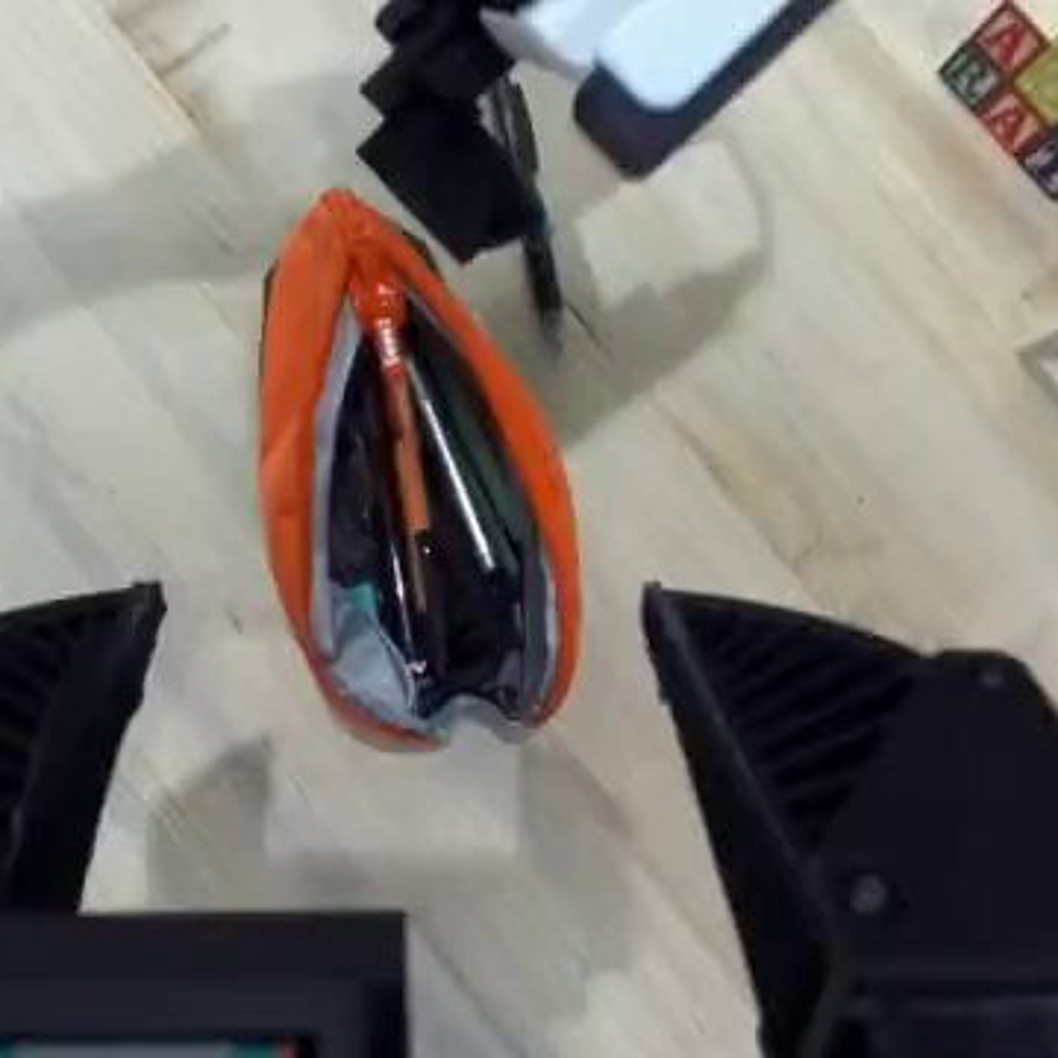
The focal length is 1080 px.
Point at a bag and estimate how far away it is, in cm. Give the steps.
Position in the image: (424, 468)
Opposite edges: (358, 198), (452, 710)
Size in pixels = √((452 - 358)² + (710 - 198)²) = 521 px
Actual size ≈ 20.2 cm
Distance = focal length × actual size / size in pixels = 1080 × 20.2 / 521 = 41.9 cm
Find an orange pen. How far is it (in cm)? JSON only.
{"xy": [386, 383], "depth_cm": 40.9}
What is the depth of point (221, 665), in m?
0.452
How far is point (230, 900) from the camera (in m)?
0.433
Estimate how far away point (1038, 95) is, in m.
0.515
